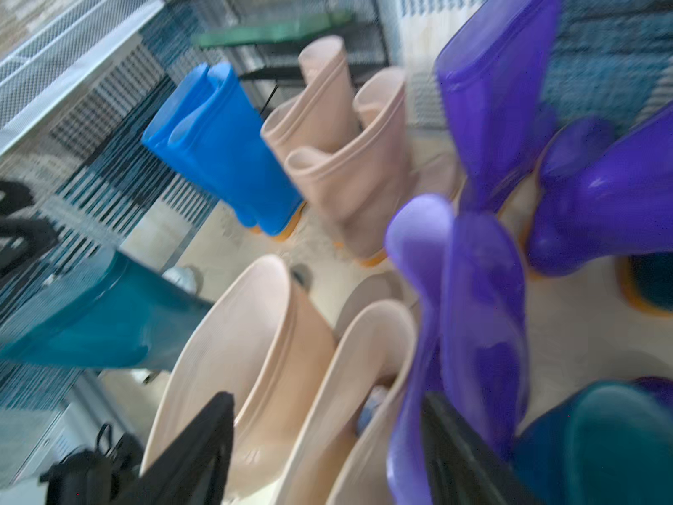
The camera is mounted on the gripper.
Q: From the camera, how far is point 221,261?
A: 629 mm.
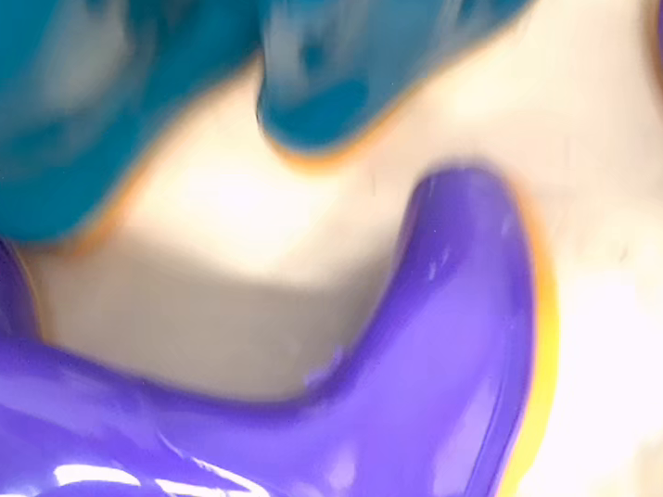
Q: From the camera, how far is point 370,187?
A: 359 mm.
